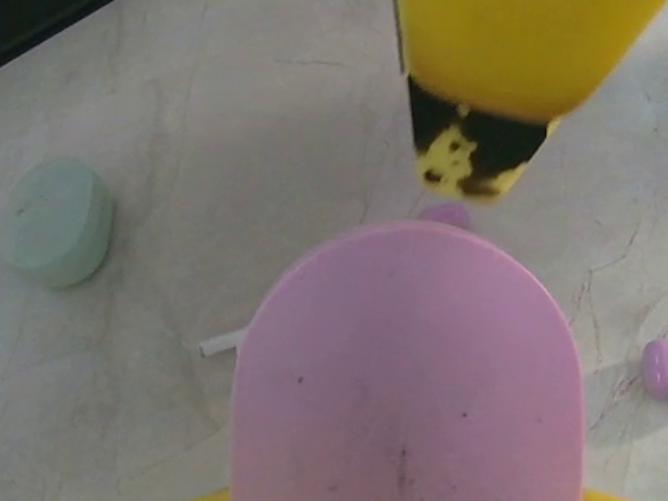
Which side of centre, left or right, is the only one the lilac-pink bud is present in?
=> right
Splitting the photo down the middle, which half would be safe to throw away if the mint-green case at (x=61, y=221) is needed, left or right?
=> right
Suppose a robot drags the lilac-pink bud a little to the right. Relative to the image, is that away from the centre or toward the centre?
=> away from the centre
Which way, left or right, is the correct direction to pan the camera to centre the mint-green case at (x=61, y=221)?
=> left
